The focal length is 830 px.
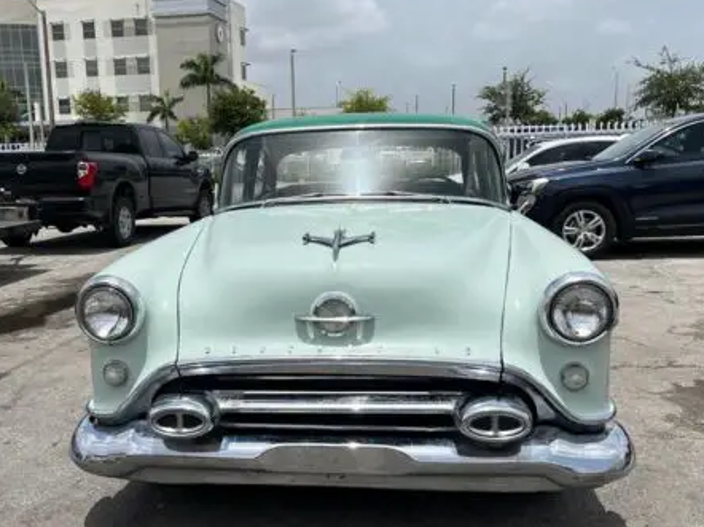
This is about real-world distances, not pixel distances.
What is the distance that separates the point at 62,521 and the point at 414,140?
2.66 metres

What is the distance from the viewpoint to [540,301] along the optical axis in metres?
3.10

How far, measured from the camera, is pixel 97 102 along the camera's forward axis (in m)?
64.8

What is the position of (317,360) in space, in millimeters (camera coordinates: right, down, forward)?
(-124, 351, 2993)

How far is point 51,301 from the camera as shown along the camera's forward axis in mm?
8513

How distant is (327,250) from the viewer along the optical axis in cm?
338

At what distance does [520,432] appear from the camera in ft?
9.63

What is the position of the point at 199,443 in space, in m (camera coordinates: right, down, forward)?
(-0.56, 0.67, 3.04)

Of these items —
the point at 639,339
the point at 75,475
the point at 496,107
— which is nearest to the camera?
the point at 75,475

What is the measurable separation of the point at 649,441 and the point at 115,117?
6733cm

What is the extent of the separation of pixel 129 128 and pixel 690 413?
1066cm

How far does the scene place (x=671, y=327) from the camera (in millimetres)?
7107

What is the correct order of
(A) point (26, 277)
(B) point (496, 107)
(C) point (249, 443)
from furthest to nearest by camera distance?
(B) point (496, 107) → (A) point (26, 277) → (C) point (249, 443)

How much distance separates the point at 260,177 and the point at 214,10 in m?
80.5

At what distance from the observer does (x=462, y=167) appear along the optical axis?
4.66 metres

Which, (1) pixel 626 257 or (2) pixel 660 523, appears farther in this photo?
(1) pixel 626 257

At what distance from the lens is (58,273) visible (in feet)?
34.1

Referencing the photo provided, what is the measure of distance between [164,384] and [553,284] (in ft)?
4.90

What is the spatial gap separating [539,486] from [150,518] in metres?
1.66

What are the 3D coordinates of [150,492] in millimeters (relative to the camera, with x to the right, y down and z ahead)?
(-937, 1067, 3781)

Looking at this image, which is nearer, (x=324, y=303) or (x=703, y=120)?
(x=324, y=303)

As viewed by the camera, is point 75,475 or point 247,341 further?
point 75,475

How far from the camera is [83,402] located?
513 cm
